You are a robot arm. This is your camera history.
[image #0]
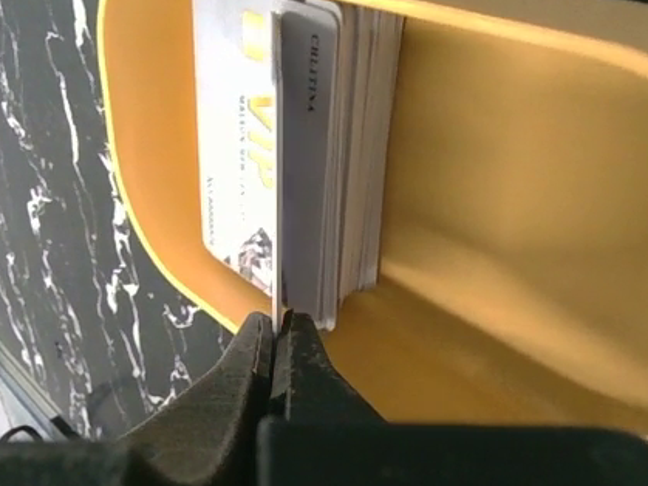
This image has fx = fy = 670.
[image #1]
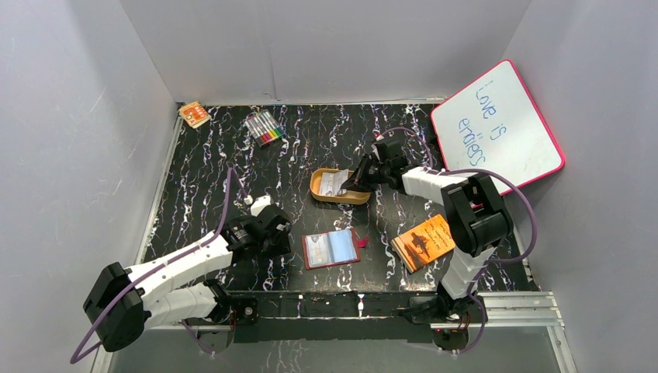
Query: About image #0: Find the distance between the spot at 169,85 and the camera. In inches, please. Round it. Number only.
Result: 8
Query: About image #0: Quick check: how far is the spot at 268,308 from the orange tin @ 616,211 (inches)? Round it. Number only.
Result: 4
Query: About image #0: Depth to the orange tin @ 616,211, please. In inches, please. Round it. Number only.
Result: 5
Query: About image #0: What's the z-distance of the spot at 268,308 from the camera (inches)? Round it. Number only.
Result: 8
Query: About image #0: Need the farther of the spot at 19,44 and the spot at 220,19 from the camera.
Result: spot at 19,44
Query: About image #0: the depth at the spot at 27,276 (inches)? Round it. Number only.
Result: 20
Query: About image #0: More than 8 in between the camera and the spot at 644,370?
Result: nope
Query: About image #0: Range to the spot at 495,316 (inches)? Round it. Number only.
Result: 7
